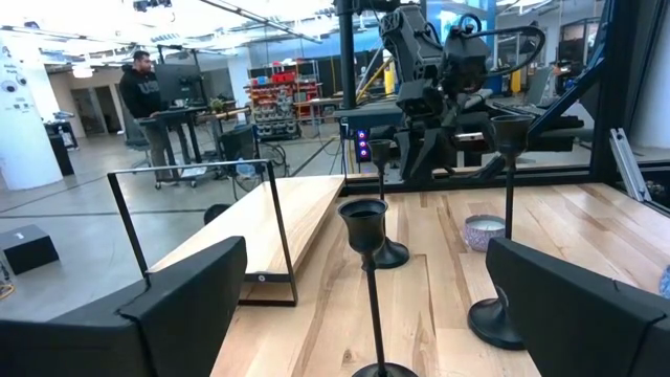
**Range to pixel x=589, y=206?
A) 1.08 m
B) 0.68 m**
B)

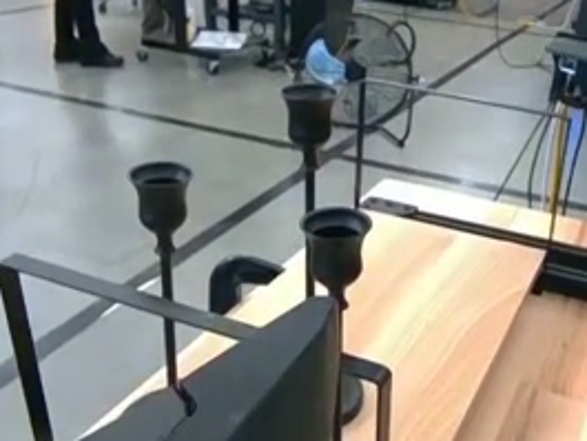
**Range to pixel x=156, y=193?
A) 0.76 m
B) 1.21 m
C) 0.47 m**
C)

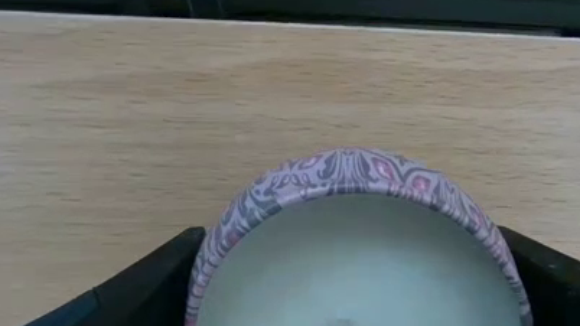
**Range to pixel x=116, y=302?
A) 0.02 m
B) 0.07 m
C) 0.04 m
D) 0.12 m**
B)

